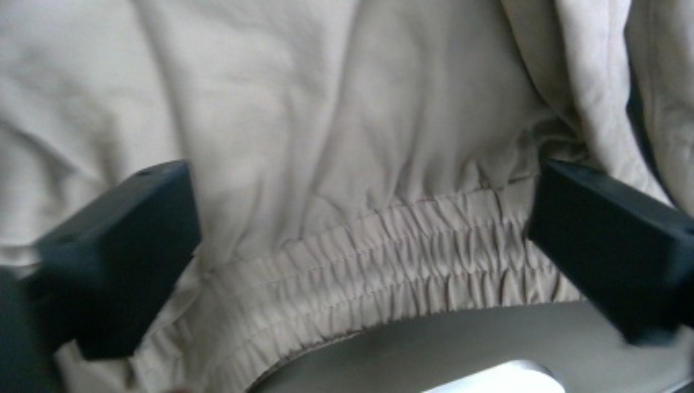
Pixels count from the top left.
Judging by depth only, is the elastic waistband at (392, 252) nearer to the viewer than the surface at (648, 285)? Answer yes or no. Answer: no
